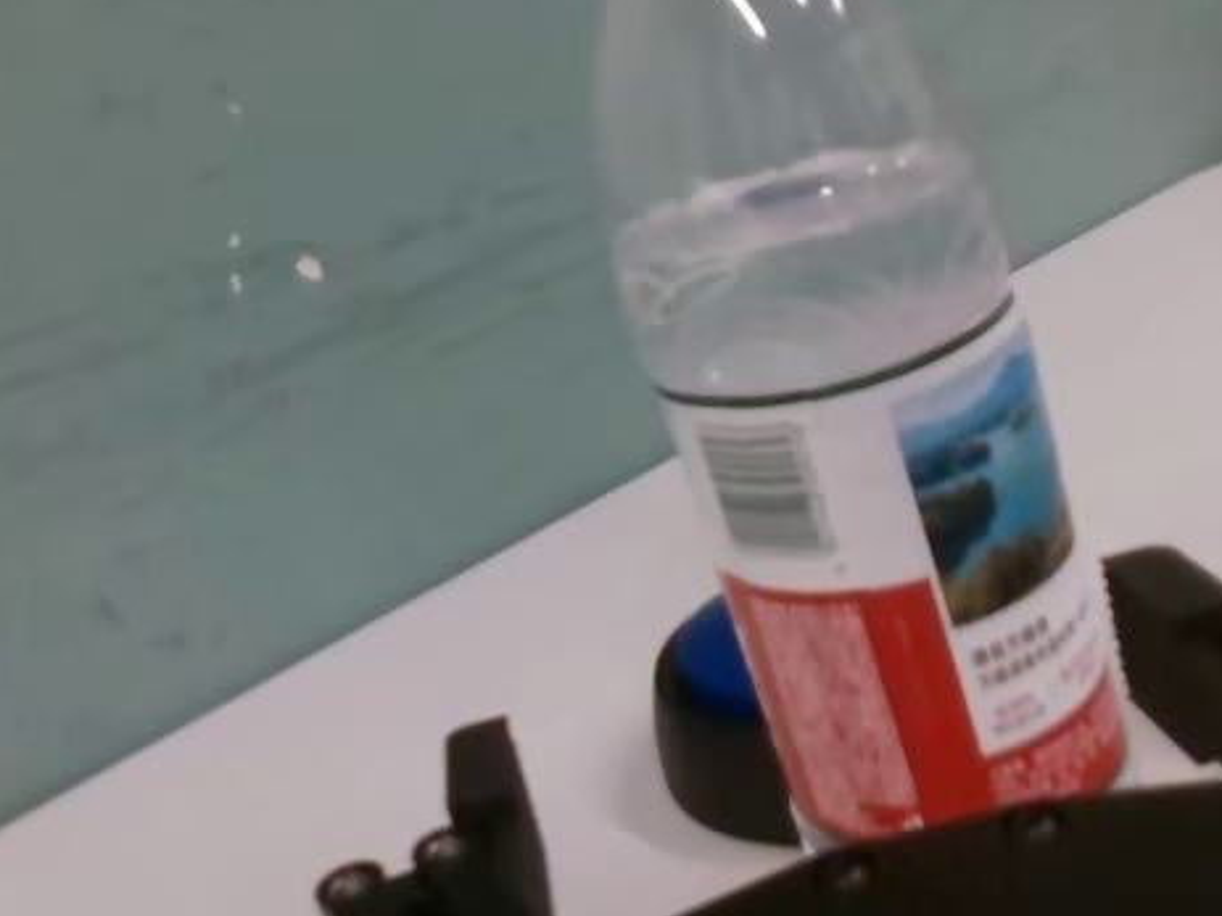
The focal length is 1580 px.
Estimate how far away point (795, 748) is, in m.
0.296
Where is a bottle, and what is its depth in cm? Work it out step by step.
Pixel: (811, 260)
Edge pixels: (640, 355), (997, 232)
Span in pixels = √((997 - 640)² + (355 - 232)²) = 378 px
Actual span ≈ 6.3 cm
Depth = focal length × actual span / span in pixels = 1580 × 6.3 / 378 = 26.3 cm
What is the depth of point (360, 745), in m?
0.475
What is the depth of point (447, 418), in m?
0.568
